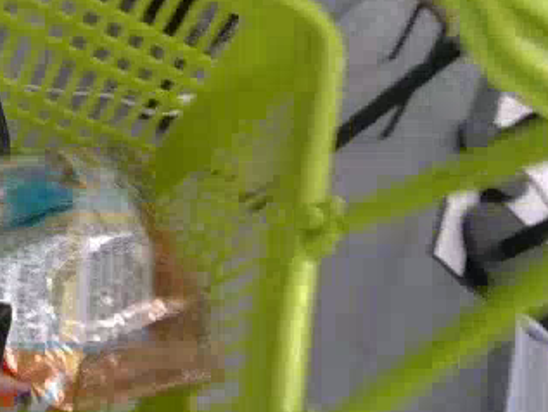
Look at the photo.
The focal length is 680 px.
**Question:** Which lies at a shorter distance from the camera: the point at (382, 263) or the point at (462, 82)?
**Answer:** The point at (382, 263).

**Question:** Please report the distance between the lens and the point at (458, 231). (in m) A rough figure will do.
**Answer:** 2.0 metres.

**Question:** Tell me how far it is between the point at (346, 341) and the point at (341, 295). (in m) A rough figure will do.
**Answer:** 0.1 metres.

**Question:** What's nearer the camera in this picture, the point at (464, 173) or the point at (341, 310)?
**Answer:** The point at (464, 173).

